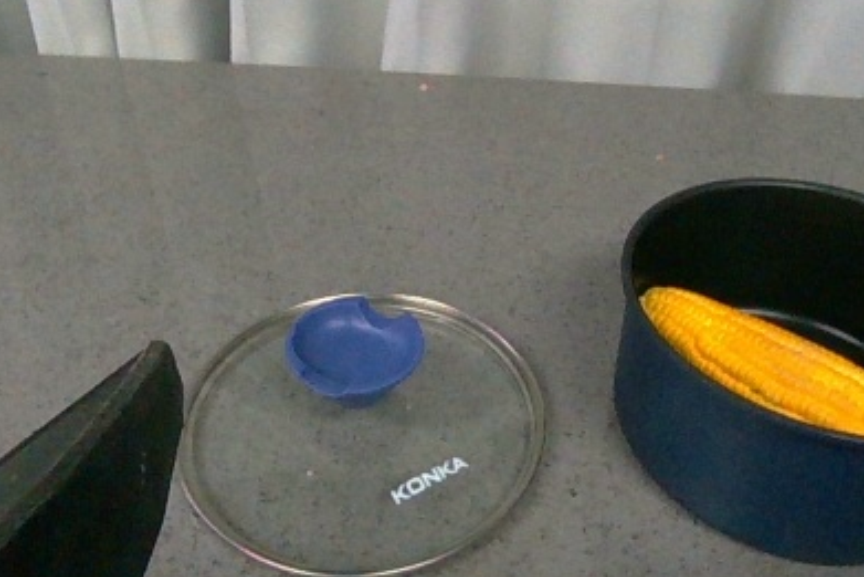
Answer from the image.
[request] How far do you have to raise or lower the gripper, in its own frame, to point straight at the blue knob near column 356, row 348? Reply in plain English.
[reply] Move the gripper 0.186 m down.
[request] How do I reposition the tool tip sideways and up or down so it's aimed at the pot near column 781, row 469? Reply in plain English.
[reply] Move 0.116 m right and 0.181 m down.
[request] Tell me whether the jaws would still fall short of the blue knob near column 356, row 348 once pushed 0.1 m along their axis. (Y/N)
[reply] Y
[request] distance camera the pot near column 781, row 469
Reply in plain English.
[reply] It's about 0.325 m away.
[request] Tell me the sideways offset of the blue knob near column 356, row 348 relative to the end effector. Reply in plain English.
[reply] Should be 0.048 m left.
